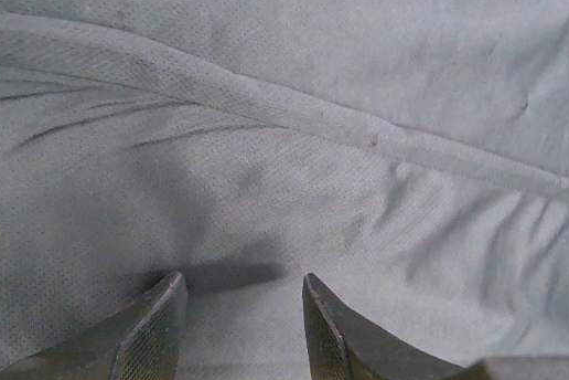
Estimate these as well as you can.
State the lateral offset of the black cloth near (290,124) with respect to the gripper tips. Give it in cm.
Around 1.7 centimetres to the right.

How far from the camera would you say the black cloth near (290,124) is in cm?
That's 15.0 centimetres.

